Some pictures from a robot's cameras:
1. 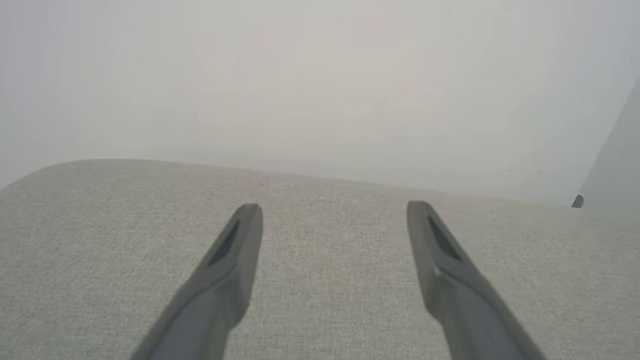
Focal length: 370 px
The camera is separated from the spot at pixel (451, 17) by 484mm.
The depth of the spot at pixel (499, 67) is 520mm.
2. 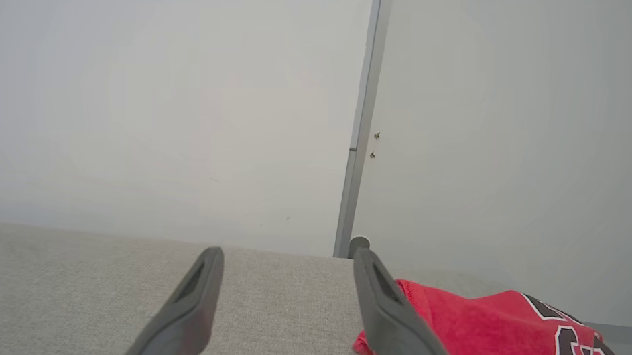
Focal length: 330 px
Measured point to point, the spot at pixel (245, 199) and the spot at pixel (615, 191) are 665mm apart.
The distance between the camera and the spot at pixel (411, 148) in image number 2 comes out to 587mm.
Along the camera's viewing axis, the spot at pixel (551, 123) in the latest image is 577mm out.
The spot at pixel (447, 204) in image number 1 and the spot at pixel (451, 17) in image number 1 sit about 287mm from each other.
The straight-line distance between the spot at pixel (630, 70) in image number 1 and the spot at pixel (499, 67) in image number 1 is 214mm.
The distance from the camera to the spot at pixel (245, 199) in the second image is 547mm.
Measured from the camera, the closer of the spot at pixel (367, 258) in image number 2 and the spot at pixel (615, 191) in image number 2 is the spot at pixel (367, 258) in image number 2.
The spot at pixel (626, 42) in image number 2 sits 535mm from the camera.
